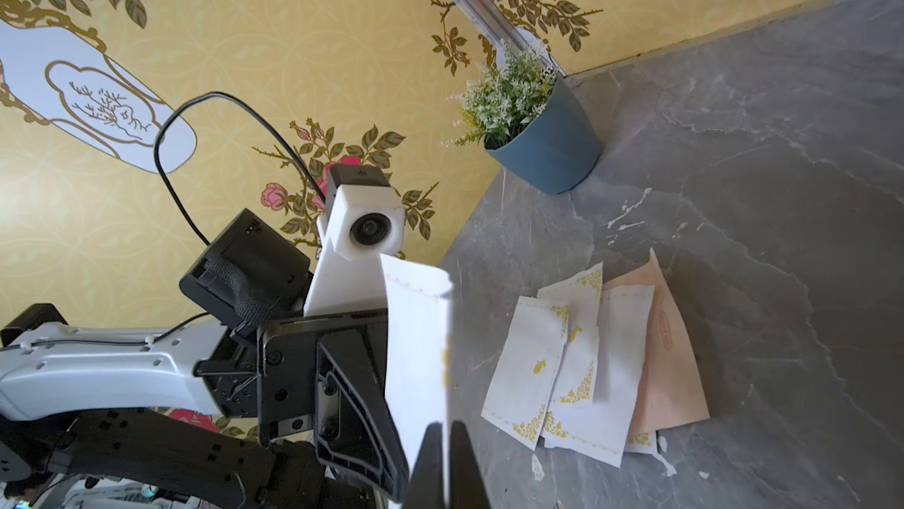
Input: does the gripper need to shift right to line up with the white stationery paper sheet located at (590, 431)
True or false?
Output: True
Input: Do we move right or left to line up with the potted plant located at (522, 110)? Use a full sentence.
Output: To grasp the potted plant located at (522, 110), the jaws have to slide right.
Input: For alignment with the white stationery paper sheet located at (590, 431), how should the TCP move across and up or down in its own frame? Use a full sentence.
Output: In gripper coordinates, pointing the fingers straight at the white stationery paper sheet located at (590, 431) calls for a shift of 12.6 centimeters right and 18.7 centimeters down.
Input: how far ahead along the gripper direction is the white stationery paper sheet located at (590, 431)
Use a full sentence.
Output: Depth-wise, along the approach, the white stationery paper sheet located at (590, 431) lies in front of the fingers by 14.5 centimeters.
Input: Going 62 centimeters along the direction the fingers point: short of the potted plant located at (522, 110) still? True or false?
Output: False
